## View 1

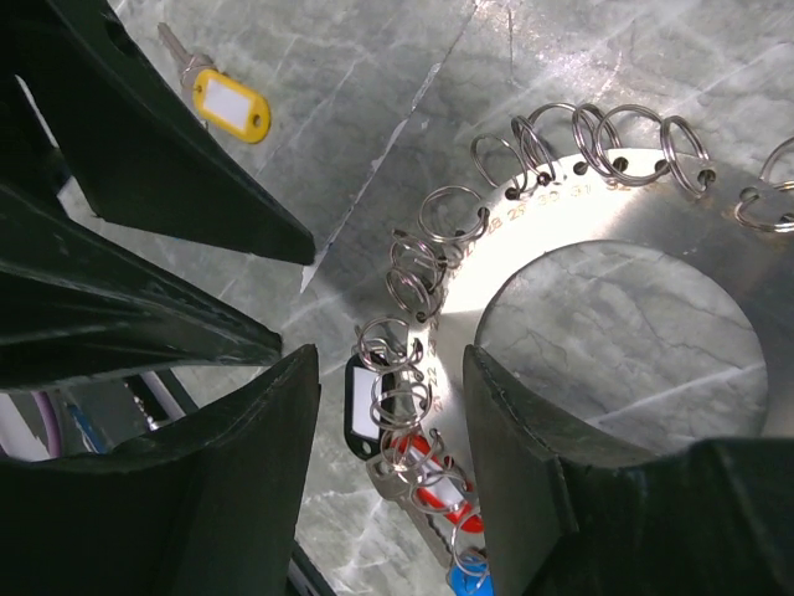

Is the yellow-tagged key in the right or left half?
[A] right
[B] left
B
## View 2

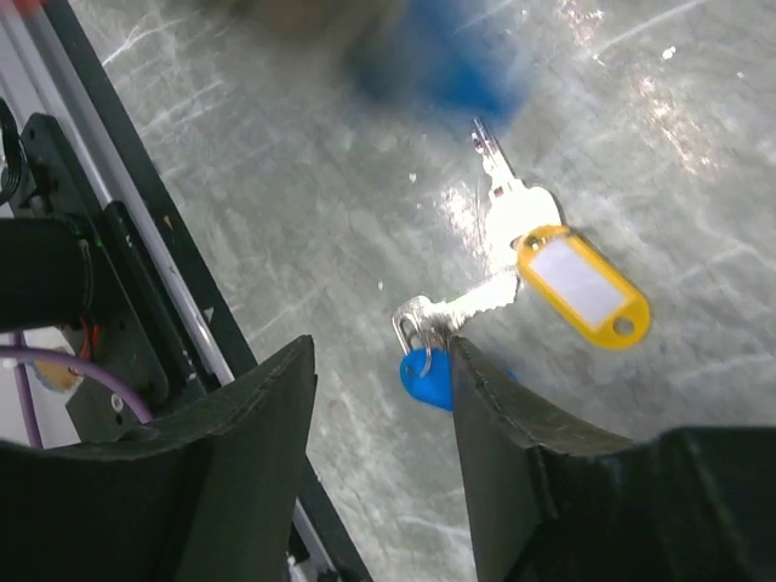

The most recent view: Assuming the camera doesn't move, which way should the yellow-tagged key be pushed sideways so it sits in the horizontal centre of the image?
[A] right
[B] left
B
